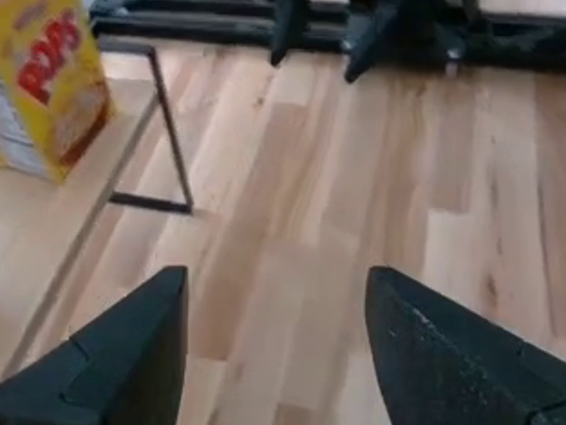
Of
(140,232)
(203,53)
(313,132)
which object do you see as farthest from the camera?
(203,53)

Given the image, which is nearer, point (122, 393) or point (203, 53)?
point (122, 393)

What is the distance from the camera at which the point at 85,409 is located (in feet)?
0.187

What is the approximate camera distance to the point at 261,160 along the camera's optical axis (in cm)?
56.8

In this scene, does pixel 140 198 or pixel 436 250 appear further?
pixel 140 198

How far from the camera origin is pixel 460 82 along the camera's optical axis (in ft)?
2.047

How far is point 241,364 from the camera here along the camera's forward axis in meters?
0.440

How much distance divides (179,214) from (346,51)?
0.876 feet

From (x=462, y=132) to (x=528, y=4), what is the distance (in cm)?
23.2

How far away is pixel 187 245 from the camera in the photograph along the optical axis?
509 millimetres

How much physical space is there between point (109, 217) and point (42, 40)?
0.245 m

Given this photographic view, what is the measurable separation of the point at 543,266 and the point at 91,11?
573 mm

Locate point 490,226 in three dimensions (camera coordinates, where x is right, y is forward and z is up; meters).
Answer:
(0.173, 0.509, -0.012)

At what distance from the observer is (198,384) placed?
431mm

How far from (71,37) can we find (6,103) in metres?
0.057

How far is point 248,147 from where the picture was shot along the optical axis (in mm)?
579

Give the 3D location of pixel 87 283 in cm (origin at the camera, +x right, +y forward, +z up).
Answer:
(-16.7, 48.9, -6.0)

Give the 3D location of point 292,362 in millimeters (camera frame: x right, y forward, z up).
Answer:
(6, 440, -111)

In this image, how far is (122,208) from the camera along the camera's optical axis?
1.762 ft

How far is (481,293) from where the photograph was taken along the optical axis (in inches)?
18.49

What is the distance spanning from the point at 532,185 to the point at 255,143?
0.255m

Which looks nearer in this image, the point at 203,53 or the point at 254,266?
the point at 254,266

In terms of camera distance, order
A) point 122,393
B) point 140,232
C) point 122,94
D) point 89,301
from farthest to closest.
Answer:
point 140,232 > point 89,301 > point 122,94 > point 122,393
